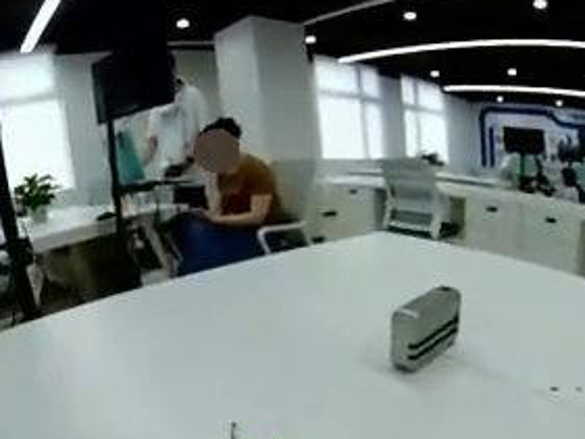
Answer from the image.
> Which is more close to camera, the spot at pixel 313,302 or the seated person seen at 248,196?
The spot at pixel 313,302
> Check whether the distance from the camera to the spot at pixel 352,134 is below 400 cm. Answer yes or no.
No
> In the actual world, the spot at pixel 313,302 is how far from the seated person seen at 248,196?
Approximately 152 cm
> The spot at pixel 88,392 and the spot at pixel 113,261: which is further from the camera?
The spot at pixel 113,261
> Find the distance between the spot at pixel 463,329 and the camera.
Approximately 55 cm
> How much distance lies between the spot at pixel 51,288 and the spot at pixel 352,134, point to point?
Approximately 418 cm
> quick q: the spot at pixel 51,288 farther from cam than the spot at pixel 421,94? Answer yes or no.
No
